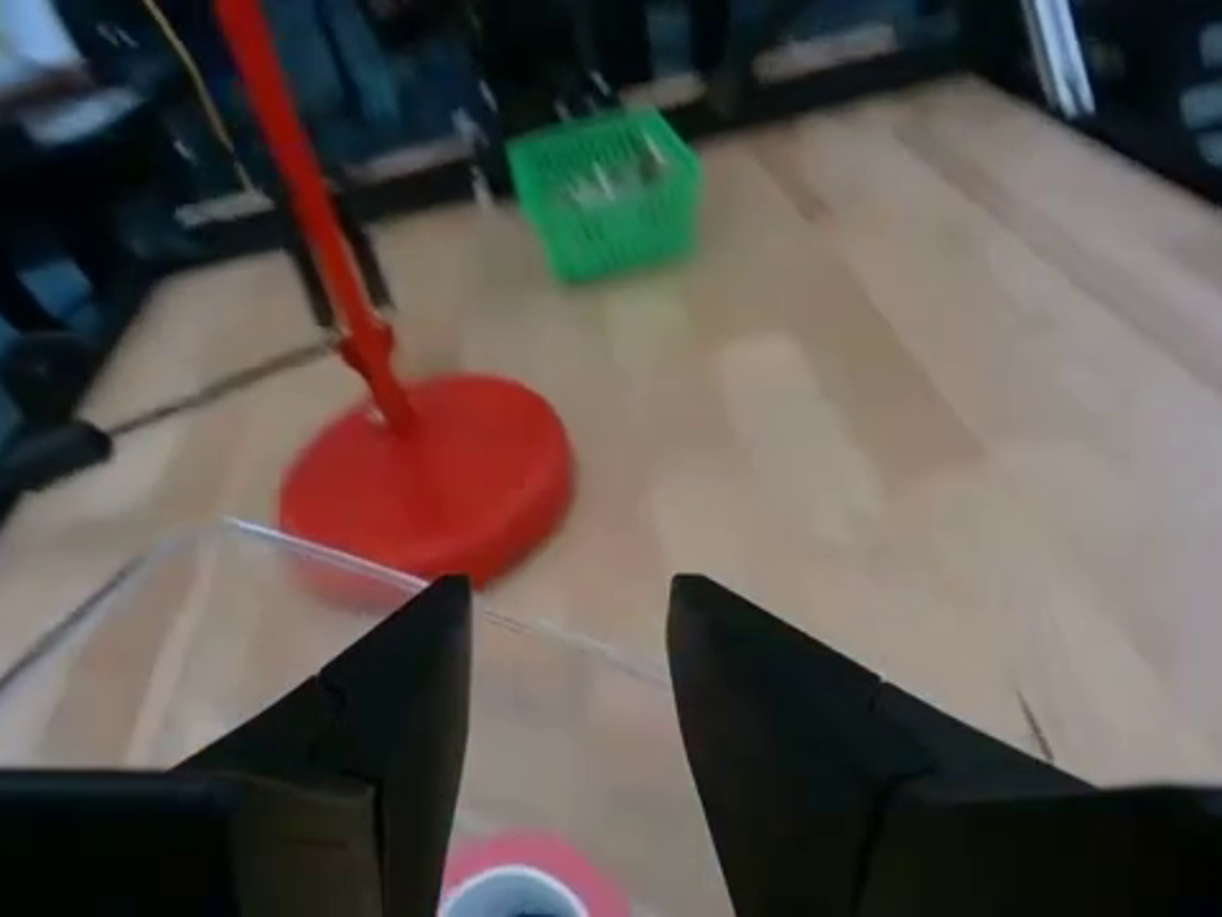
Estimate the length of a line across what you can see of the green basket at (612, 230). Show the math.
Real size: about 11.2 cm
Opposite edges: (526, 213), (699, 173)
Apparent size = sqrt((699 - 526)^2 + (213 - 173)^2) = 178 px
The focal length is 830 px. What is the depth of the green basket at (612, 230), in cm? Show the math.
Depth = focal length * real size / apparent size = 830 * 11.2 / 178 = 52.2 cm
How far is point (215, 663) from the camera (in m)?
0.373
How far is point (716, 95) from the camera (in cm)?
69.6
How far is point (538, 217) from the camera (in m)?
0.531
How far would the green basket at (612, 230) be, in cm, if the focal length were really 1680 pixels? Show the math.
Depth = focal length * real size / apparent size = 1680 * 11.2 / 178 = 105.7 cm
